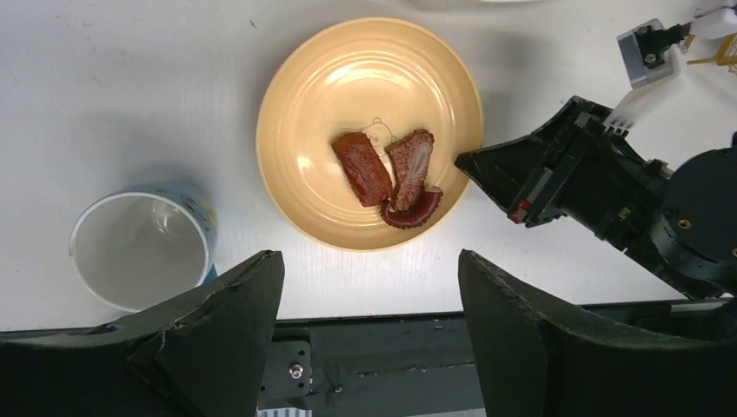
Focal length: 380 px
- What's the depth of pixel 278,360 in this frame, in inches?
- 15.4 inches
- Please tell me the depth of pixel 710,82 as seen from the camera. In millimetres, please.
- 416 millimetres
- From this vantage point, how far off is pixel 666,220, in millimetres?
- 201 millimetres
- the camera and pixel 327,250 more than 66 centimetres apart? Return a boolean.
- false
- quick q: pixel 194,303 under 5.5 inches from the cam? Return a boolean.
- true
